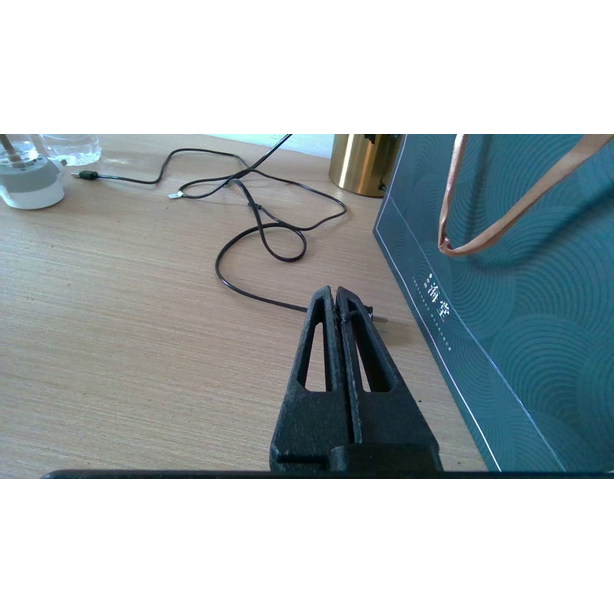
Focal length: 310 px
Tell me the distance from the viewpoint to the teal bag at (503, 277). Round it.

Approximately 0.21 m.

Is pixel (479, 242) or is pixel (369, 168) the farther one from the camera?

Pixel (369, 168).

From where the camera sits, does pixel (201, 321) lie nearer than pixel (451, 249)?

No.

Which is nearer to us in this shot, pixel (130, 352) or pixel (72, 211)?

Should be pixel (130, 352).

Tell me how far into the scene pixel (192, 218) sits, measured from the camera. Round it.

It's roughly 0.39 m from the lens.

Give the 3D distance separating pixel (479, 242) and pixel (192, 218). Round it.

I get 0.33 m.

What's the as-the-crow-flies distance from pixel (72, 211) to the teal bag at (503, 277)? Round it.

Just about 0.46 m.

